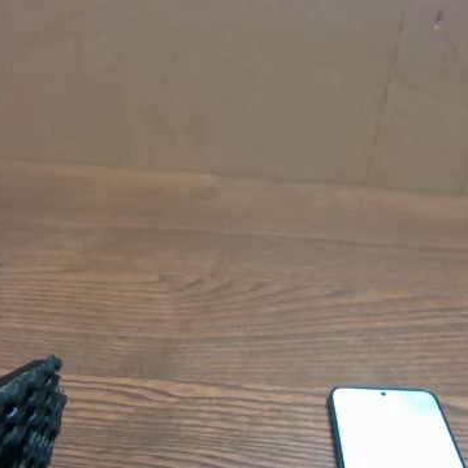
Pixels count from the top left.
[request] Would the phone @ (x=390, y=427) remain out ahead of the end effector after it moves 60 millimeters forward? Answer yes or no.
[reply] Yes.
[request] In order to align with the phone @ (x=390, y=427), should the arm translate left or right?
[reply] right
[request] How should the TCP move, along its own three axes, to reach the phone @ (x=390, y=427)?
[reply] 82 millimeters to the right, then 157 millimeters down, then 118 millimeters forward.
